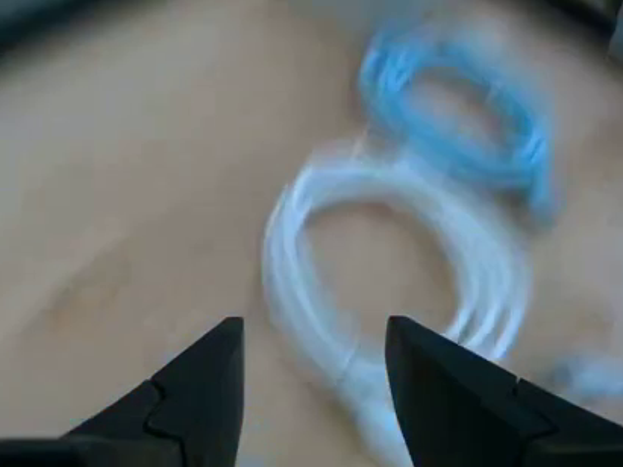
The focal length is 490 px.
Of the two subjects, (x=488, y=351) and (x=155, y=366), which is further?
(x=488, y=351)

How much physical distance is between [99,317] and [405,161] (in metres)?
0.184

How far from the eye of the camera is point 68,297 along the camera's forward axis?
0.612 ft

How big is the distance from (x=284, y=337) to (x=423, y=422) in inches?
4.99

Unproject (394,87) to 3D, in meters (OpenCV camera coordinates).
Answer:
(0.050, -0.089, 0.308)

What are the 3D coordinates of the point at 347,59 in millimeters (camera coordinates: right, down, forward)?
(22, -110, 319)

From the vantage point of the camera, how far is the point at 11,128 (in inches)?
8.50

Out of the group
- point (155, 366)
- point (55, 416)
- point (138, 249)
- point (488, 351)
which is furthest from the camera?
point (488, 351)

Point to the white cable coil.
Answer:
(385, 272)

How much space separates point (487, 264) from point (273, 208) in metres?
0.108

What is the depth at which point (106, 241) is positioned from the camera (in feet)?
0.668

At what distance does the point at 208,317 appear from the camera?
20.2 centimetres

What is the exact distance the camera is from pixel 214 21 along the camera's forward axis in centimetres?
29.7

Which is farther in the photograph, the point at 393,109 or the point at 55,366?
the point at 393,109

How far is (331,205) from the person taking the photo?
0.834 ft

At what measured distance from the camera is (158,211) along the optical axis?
220 millimetres

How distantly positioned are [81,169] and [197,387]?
180mm

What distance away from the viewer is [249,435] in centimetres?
18.4
